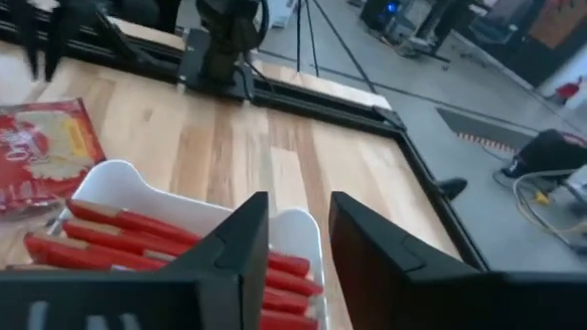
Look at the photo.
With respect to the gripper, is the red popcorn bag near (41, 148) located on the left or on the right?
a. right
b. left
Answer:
b
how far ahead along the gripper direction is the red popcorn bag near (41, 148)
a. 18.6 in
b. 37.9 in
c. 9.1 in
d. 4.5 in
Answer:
c
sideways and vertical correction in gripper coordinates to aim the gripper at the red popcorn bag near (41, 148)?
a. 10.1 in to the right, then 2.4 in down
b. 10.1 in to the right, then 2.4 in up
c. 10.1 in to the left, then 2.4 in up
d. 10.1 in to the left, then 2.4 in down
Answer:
d
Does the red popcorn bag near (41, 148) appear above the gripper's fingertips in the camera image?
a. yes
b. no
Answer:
a
